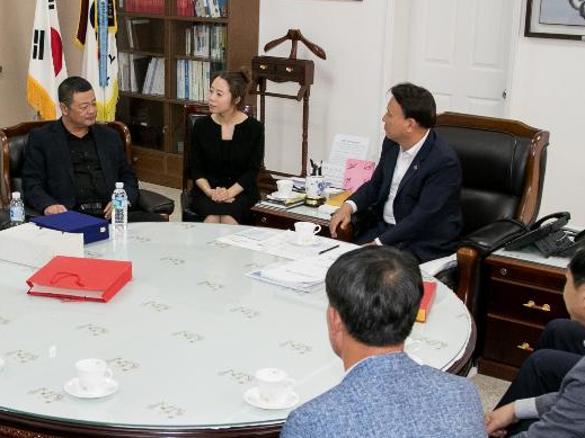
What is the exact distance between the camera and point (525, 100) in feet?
21.2

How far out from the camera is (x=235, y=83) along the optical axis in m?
5.10

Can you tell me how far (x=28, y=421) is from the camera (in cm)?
256

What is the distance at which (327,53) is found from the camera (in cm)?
721

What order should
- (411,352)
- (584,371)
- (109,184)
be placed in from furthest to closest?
(109,184) → (411,352) → (584,371)

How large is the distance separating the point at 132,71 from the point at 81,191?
322 centimetres

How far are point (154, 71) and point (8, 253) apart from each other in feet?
13.9

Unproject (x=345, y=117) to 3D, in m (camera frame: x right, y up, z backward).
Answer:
(0.36, 0.71, -7.22)

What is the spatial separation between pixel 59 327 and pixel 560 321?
1753 millimetres

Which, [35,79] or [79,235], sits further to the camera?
[35,79]

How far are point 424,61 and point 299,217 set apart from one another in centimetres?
257

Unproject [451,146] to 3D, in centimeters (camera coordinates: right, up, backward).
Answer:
(71, 33, -475)

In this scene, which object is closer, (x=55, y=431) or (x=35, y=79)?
(x=55, y=431)

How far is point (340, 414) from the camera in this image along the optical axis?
1790mm

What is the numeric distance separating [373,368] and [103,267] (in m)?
1.89

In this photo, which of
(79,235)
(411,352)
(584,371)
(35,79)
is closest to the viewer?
(584,371)

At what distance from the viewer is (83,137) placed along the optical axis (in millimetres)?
4924

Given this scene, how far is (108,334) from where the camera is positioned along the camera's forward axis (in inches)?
121

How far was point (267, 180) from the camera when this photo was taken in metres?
5.61

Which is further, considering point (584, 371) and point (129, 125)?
point (129, 125)

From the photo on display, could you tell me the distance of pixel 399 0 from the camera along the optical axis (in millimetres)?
6907

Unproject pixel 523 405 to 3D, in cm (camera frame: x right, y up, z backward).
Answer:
(61, -51, -282)

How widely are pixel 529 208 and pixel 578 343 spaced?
1200 mm
